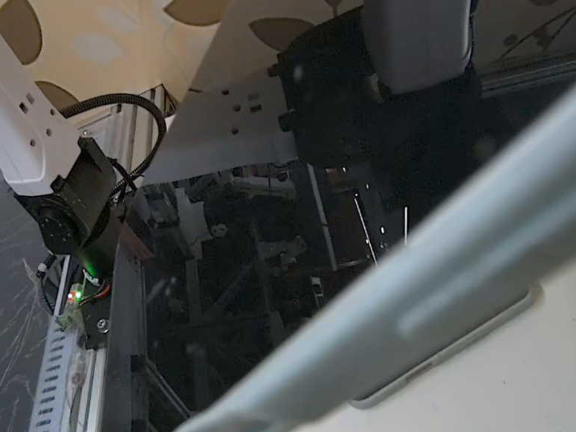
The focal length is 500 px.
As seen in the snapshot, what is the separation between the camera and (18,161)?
0.38 meters

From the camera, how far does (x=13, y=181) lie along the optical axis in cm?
39.4

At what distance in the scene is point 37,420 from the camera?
0.43m

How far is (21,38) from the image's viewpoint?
2.173ft

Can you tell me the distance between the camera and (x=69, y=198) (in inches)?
16.51

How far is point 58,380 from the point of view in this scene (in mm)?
455

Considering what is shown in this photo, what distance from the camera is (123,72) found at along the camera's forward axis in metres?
0.73

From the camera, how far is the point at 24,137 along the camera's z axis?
369mm

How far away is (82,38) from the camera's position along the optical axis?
67.9cm
